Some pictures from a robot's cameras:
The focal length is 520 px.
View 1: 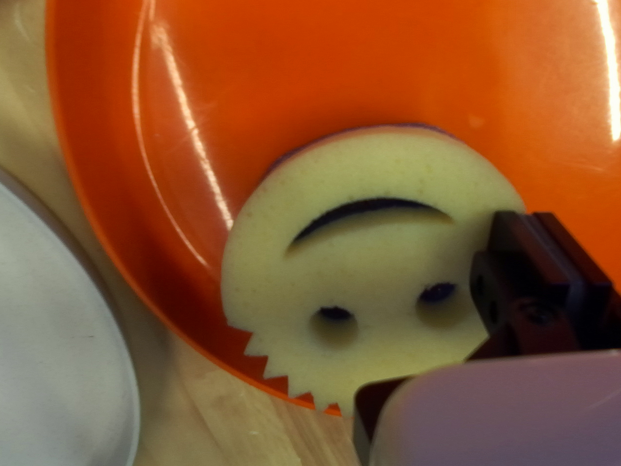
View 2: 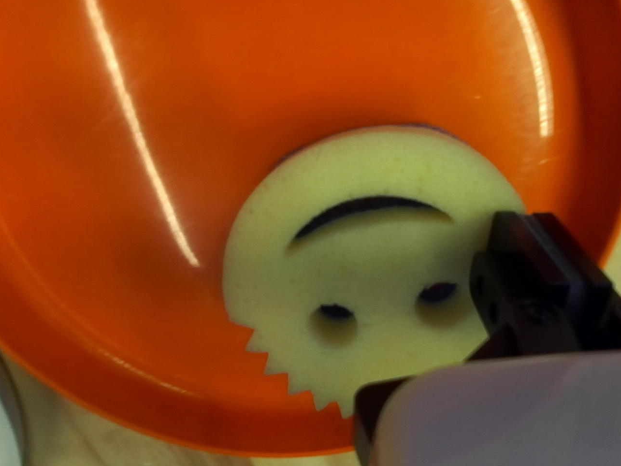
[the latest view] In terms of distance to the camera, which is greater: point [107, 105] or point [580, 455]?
point [107, 105]
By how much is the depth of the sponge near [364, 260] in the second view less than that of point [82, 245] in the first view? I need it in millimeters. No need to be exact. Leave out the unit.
44
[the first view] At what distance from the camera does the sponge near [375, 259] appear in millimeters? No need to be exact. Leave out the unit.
162
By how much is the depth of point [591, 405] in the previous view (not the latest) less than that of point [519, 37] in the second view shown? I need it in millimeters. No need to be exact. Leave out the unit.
107
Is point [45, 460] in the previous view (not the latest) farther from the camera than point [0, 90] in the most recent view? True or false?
True.
